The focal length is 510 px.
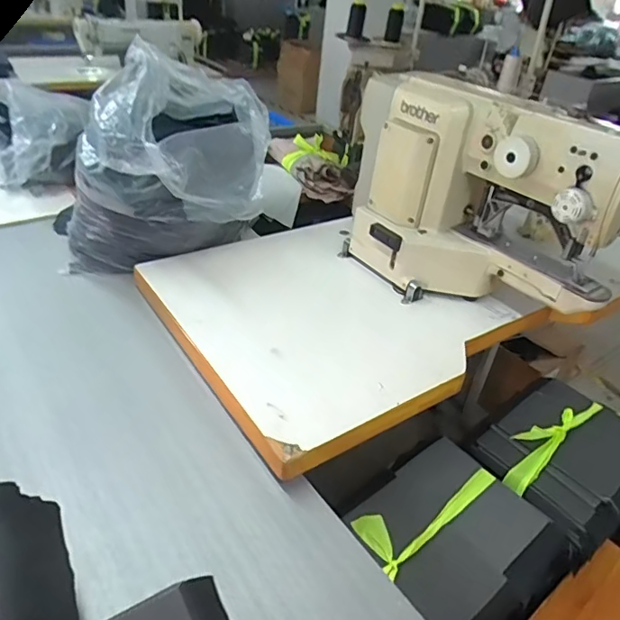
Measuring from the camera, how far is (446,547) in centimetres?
74.7

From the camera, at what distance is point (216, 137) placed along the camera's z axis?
3.304 ft

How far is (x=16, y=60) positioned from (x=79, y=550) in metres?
2.306

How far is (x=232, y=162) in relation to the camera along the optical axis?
1.030 metres

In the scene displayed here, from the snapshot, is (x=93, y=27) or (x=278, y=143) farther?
(x=93, y=27)

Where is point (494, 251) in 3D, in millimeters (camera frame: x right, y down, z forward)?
(341, -107, 942)

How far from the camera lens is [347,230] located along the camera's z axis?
4.003 ft

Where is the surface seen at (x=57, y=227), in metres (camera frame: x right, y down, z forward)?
(-0.601, -0.196, 1.213)

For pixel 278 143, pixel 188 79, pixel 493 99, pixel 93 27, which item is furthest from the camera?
pixel 93 27

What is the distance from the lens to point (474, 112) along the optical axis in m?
0.877

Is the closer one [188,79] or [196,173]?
[196,173]

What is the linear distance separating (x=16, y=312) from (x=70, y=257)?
7.66 inches

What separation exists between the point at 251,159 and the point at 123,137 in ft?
0.874

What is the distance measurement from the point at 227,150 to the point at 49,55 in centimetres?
182.1

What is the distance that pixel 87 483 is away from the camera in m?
0.685

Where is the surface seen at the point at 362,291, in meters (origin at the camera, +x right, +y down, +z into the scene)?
(0.111, -0.039, 1.077)

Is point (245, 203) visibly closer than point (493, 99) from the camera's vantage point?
No

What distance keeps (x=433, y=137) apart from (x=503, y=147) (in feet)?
0.426

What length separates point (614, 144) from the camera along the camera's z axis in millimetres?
744

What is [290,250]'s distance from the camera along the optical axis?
114.6 cm

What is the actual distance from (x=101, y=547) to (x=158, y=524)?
0.228 ft

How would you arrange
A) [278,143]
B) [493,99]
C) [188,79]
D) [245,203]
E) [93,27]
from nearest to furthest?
[493,99] < [245,203] < [188,79] < [278,143] < [93,27]

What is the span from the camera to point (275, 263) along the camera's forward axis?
3.598 feet
